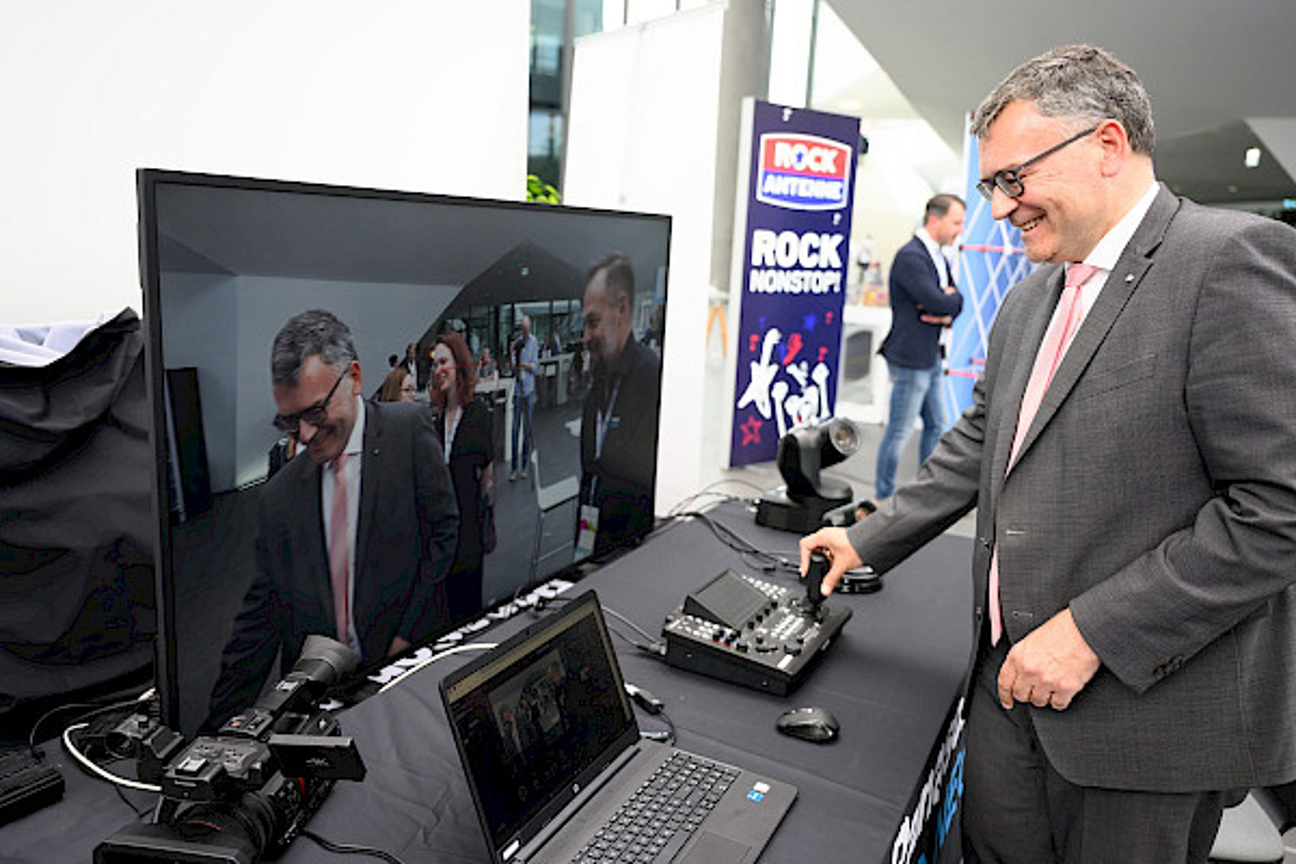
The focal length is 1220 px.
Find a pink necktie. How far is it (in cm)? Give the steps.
Location: (1033, 402)
Opposite edges: (990, 640), (1076, 264)
Apparent span = sqrt((1076 - 990)^2 + (640 - 264)^2) = 386 px
Actual span: about 50.5 cm
Distance = focal length * actual span / apparent span = 1220 * 50.5 / 386 = 159.6 cm
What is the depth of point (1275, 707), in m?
1.46
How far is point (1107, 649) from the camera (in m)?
1.45
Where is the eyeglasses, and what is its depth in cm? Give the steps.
Location: (1014, 176)
Opposite edges: (983, 195), (1100, 124)
Apparent span = sqrt((1100 - 983)^2 + (195 - 124)^2) = 137 px
Actual span: about 17.1 cm
Distance = focal length * actual span / apparent span = 1220 * 17.1 / 137 = 152.3 cm
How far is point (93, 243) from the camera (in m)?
1.82
